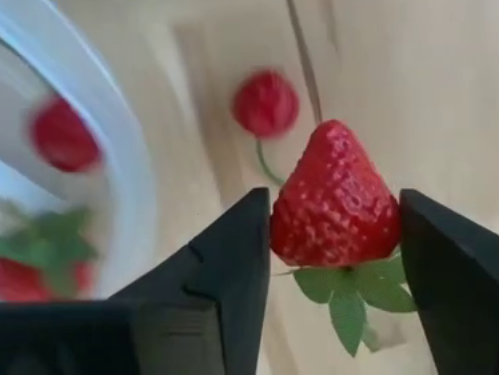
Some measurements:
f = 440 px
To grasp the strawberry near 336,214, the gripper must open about 2.6 cm.
